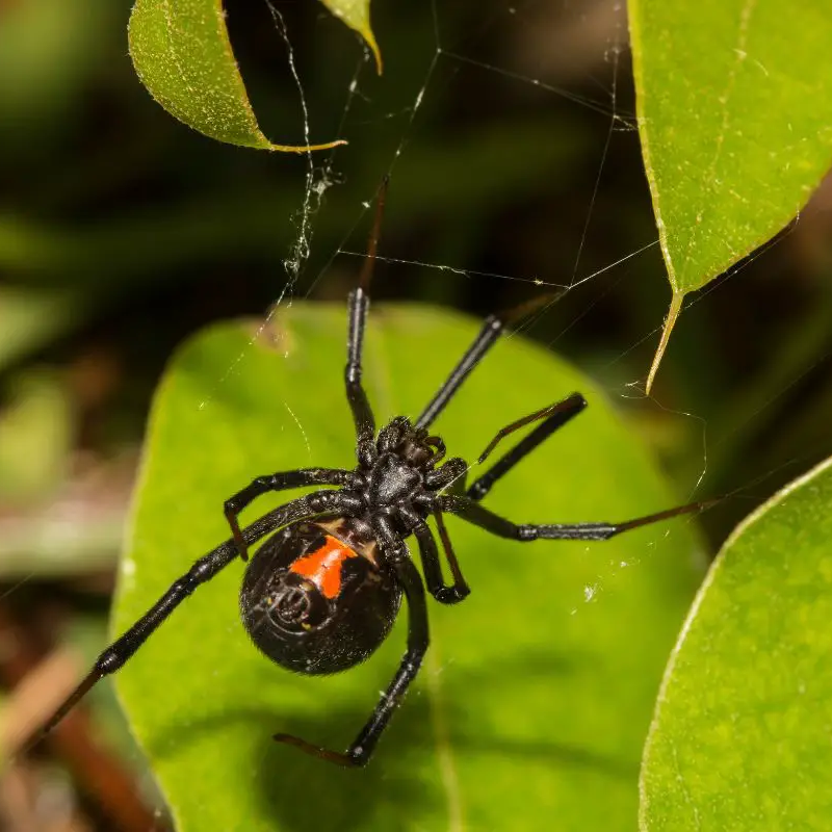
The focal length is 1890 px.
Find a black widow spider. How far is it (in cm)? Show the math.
Position in the image: (361, 540)
Endpoints: (36, 735), (580, 395)
Span in pixels = √((580 - 36)² + (735 - 395)²) = 642 px
Real span ≈ 3.6 cm
Depth = focal length · real span / span in pixels = 1890 · 3.6 / 642 = 10.6 cm
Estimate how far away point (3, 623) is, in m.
0.147
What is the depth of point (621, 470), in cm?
11.4
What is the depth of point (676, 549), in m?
0.111
